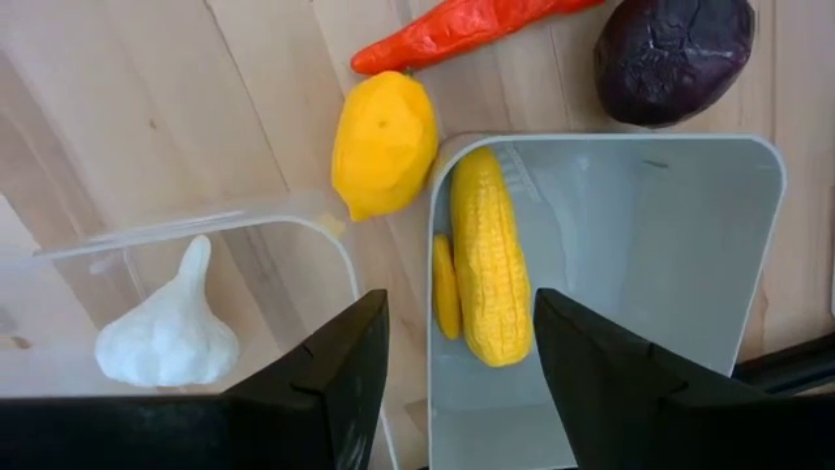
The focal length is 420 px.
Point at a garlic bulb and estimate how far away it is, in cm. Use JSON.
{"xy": [170, 332], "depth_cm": 18.9}
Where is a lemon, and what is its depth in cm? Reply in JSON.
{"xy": [382, 144], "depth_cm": 17.8}
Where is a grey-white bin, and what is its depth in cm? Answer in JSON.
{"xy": [679, 261], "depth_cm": 20.8}
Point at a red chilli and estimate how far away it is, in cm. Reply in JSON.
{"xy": [471, 30], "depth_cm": 18.4}
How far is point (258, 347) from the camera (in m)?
0.251
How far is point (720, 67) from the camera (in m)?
0.169
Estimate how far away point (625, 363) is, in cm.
6.7
